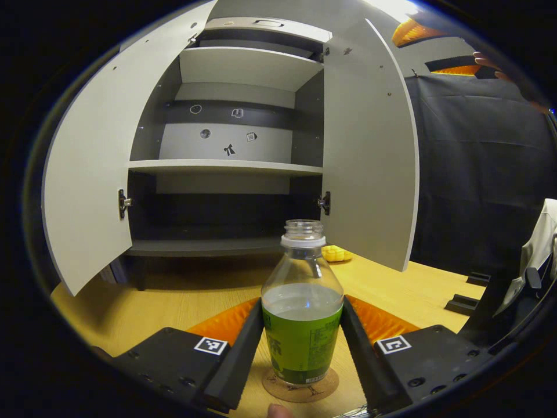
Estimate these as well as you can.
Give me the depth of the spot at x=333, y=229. 0.39 meters
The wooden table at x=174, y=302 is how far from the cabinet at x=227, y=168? 0.36 meters
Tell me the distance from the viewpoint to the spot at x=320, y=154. 0.48 meters
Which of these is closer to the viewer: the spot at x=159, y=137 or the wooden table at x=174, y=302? the wooden table at x=174, y=302
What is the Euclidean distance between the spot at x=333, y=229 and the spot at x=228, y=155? 0.47 meters
